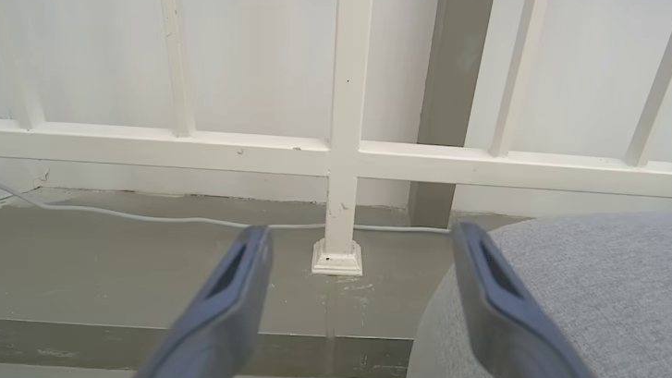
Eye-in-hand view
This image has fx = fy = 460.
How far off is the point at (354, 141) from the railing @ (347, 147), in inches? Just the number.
0.5
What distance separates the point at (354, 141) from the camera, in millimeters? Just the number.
572
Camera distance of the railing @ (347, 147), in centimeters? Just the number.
57.6
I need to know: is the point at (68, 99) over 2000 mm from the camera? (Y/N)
N.
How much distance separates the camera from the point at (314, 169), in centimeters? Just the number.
58.7
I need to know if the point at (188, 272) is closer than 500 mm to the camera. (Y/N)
N.
